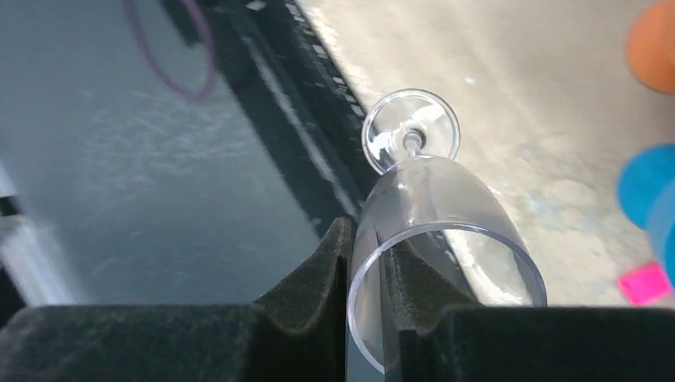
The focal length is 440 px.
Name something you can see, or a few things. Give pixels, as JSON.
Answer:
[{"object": "clear wine glass", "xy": [440, 224]}]

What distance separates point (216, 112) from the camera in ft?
1.606

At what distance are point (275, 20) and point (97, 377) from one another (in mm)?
454

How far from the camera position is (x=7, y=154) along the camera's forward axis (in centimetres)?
64.9

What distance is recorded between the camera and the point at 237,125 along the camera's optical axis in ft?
1.578

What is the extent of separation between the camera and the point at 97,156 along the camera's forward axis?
0.575 m

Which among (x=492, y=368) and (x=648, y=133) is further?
(x=648, y=133)

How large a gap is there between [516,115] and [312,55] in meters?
0.203

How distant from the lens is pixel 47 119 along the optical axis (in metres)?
0.602

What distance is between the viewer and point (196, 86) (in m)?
0.495

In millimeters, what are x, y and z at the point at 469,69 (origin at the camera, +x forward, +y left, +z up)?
(379, -117, 108)

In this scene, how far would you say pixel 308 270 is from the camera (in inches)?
3.92

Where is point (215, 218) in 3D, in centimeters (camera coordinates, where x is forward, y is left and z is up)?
(51.5, 13.8, -3.1)

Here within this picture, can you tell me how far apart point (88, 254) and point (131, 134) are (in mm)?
188

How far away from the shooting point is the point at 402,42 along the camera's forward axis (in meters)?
0.399

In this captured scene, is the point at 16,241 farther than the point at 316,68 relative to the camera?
Yes

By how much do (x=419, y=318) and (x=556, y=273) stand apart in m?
0.362

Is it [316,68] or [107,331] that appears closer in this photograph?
[107,331]
